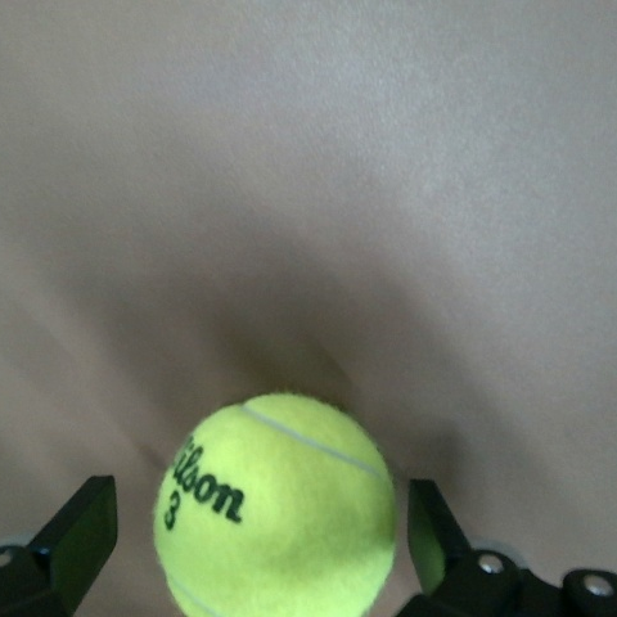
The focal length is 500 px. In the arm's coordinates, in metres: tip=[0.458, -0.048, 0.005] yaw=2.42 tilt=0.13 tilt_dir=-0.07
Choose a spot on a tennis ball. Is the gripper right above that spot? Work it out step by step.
Tennis ball: at (278, 508)
Going straight down, the gripper lands at: (267, 491)
Gap right in the picture ≈ 0.010 m
Gap up in the picture ≈ 0.021 m (measured parallel to the ground, though from here the point appears below the landing spot)
Picture right, in the arm's axes = (cos(yaw), sin(yaw)) = (cos(2.42), sin(2.42)) = (-0.751, 0.661)
Picture up, in the arm's axes = (-sin(yaw), cos(yaw)) = (-0.661, -0.751)
Move = gap right × picture right + gap up × picture up = 0.010 × (-0.751, 0.661) + 0.021 × (-0.661, -0.751) = (-0.021, -0.009) m
New position = tip + move = (0.458, -0.048) + (-0.021, -0.009) = (0.437, -0.057) m
Distance to move = √((-0.021)² + (-0.009)²) = 0.023 m
Lined up (within 0.02 m)? 0.023 ≥ 0.02, so no
